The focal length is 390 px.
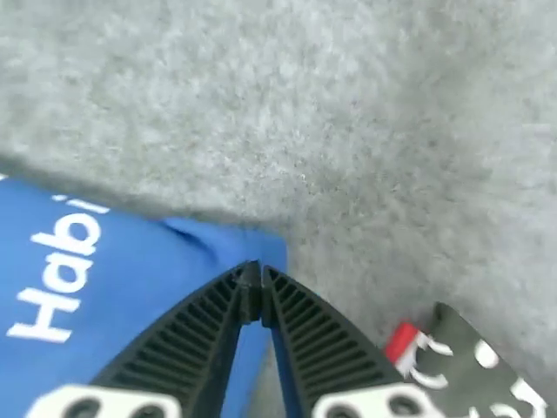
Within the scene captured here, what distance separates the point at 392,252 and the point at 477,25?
0.359ft

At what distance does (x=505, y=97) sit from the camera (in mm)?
183

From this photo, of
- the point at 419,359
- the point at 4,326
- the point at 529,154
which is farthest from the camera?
the point at 529,154

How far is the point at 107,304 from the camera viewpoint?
143 millimetres

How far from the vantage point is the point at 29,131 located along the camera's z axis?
0.474 feet

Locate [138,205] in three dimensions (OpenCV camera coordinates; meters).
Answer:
(-0.059, -0.002, 0.155)

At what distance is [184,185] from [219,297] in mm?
62

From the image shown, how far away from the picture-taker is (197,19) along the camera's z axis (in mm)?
153

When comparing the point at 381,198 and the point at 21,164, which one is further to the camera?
the point at 381,198

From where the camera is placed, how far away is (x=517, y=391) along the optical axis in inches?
6.51

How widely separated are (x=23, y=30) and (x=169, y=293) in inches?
4.29

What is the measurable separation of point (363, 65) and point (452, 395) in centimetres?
14.2

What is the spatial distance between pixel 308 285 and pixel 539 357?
131 mm

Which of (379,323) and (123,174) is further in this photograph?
(379,323)

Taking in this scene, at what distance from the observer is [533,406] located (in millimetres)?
165

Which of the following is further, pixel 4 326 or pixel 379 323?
pixel 379 323

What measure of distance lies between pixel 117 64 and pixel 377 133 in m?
0.11

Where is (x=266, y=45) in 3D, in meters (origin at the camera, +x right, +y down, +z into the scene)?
(-0.008, -0.066, 0.159)

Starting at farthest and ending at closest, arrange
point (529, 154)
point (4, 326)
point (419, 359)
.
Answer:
1. point (529, 154)
2. point (419, 359)
3. point (4, 326)

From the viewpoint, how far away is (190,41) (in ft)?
0.50

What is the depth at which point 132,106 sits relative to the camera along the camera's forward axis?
15.1 cm

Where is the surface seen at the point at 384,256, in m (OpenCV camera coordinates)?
(0.044, 0.021, 0.179)

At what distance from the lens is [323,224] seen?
171mm
